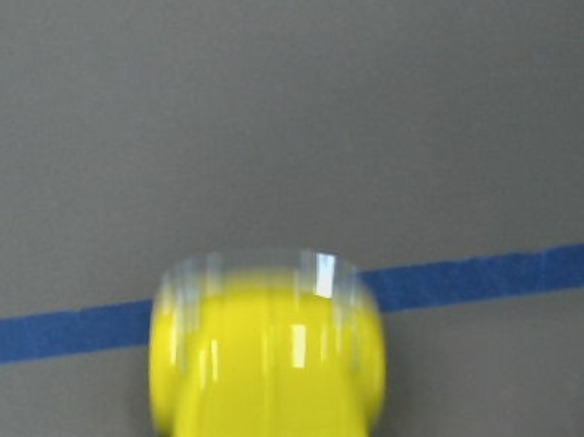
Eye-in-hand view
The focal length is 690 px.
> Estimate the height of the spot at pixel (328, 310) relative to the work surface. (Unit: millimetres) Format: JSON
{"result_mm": 29}
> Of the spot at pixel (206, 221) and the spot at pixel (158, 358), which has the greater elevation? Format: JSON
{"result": "spot at pixel (158, 358)"}
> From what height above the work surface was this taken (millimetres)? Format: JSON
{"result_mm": 158}
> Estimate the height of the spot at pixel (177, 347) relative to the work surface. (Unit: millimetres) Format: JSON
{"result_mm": 27}
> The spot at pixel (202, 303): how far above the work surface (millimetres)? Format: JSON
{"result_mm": 26}
